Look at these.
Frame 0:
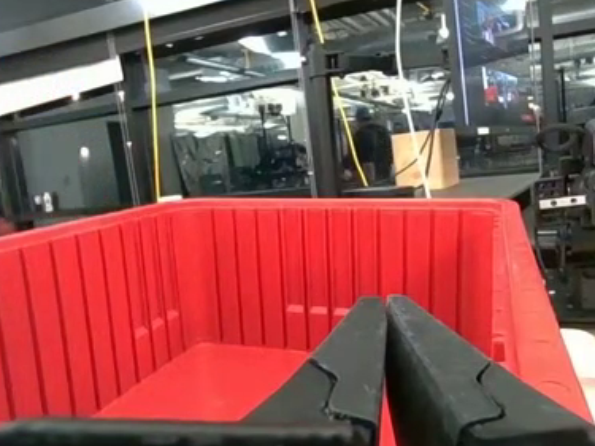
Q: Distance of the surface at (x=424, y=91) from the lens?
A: 3.45 metres.
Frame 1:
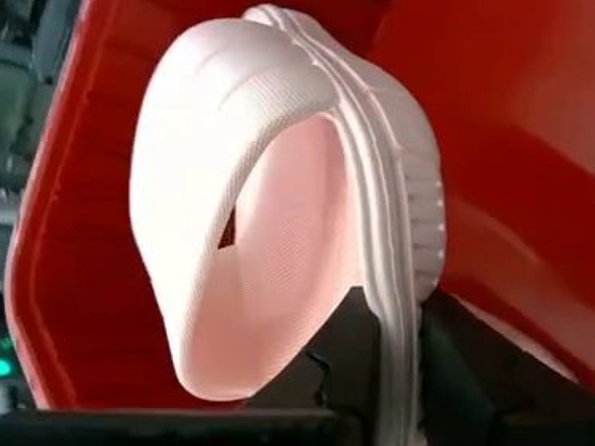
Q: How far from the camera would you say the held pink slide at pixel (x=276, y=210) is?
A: 0.15 metres.
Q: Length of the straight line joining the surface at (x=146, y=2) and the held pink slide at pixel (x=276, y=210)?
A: 0.19 metres.
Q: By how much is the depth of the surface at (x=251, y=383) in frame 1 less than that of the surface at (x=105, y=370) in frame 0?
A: 0.43 metres.
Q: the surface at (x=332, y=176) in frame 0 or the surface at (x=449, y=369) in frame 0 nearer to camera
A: The surface at (x=449, y=369) in frame 0.
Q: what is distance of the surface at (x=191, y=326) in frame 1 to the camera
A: 0.13 metres.
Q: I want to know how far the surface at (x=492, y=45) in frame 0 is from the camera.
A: 1.12 metres.
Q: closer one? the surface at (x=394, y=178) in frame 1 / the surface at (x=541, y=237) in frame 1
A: The surface at (x=394, y=178) in frame 1.
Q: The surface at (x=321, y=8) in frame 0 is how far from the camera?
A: 3.52 metres.
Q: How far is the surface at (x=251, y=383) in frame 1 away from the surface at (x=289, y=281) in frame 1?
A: 0.03 metres.
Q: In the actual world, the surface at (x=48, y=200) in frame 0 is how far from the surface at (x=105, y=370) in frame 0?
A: 5.15 metres.
